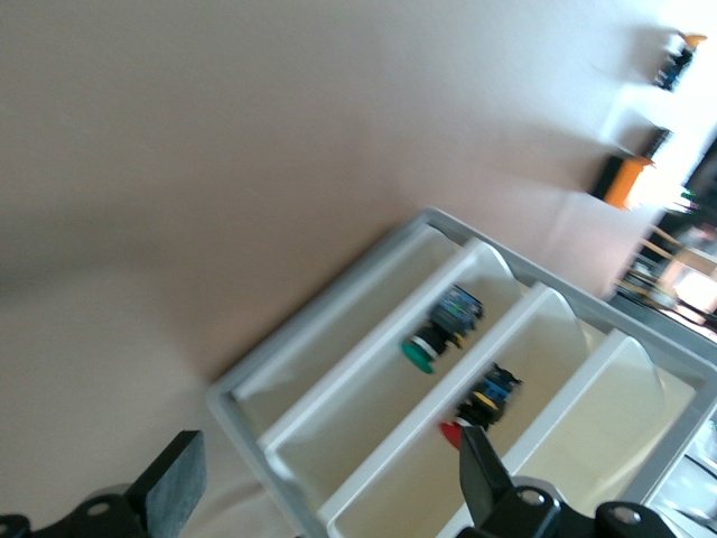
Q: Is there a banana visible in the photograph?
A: No, there is no banana visible in the photograph.
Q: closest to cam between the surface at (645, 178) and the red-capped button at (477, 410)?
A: red-capped button at (477, 410)
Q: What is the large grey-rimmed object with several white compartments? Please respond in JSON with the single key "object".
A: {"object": "divided tray"}
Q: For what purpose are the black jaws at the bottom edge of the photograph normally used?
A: They are normally used for grasping and holding objects.
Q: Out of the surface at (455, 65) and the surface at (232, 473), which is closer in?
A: surface at (455, 65)
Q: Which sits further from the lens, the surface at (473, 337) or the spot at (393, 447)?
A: surface at (473, 337)
